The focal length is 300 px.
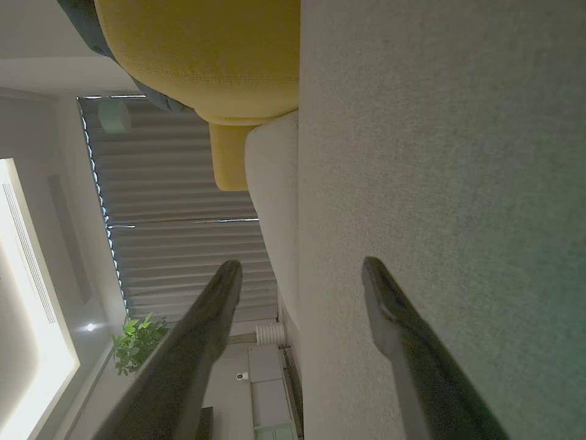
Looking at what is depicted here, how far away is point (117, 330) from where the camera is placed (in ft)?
13.22

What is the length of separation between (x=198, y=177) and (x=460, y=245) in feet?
12.58

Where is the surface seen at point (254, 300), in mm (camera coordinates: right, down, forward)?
(-558, 1168, 4267)

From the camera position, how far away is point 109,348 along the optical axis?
12.505ft

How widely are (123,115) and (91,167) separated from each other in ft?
3.14

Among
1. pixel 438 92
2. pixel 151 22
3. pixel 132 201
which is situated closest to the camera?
pixel 438 92

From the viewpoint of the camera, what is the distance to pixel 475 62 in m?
0.11

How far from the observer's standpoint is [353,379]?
0.23 m

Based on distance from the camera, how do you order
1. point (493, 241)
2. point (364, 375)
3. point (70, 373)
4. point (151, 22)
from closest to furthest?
1. point (493, 241)
2. point (364, 375)
3. point (151, 22)
4. point (70, 373)

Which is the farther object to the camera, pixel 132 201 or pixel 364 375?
pixel 132 201

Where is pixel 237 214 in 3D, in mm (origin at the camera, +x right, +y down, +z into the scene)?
(-718, -69, 3910)

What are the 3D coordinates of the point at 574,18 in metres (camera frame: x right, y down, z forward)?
(0.073, -0.052, 0.076)

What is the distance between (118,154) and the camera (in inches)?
138.50

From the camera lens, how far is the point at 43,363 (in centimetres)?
299.4

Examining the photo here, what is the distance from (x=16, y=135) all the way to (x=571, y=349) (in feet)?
12.31

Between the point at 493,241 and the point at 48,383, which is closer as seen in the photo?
the point at 493,241

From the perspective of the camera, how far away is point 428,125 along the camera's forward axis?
0.440 feet

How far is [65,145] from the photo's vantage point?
337.5cm

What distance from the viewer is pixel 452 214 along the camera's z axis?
12.4 cm

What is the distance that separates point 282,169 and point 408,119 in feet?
1.87

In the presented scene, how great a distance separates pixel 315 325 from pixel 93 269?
4299 mm

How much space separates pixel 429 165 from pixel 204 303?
111 millimetres

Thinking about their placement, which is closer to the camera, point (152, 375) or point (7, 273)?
point (152, 375)
